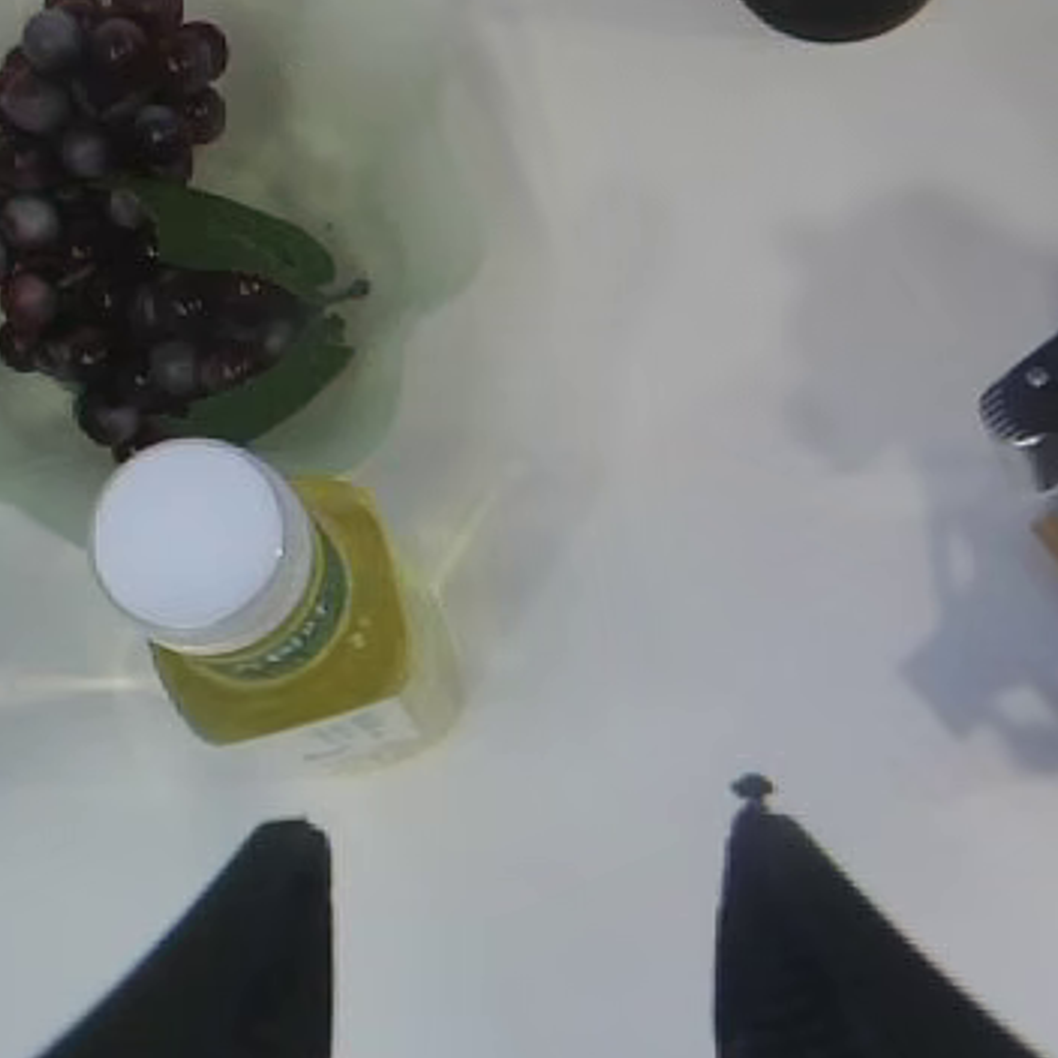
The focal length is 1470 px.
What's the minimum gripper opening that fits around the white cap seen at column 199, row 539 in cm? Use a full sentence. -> The real width of the white cap seen at column 199, row 539 is roughly 4.3 cm.
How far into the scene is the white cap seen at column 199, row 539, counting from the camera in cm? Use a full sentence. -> The distance from the camera to the white cap seen at column 199, row 539 comes out to 28.1 cm.
